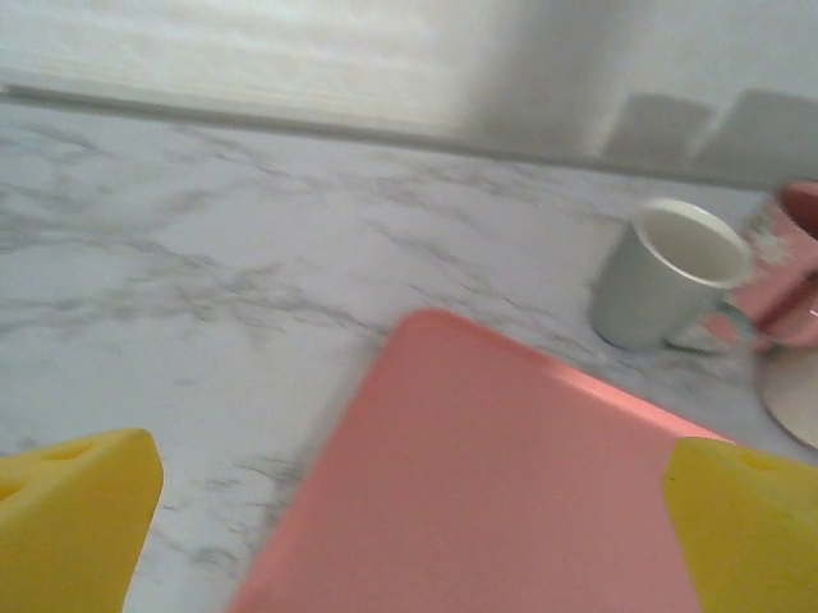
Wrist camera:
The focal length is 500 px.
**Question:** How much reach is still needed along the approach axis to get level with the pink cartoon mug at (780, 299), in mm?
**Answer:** 258 mm

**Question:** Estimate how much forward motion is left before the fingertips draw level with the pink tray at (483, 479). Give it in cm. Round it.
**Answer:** 15 cm

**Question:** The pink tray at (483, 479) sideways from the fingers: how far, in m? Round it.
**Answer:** right: 0.04 m

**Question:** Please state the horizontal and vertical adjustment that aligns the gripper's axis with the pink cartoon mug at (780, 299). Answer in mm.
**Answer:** right: 271 mm / down: 105 mm

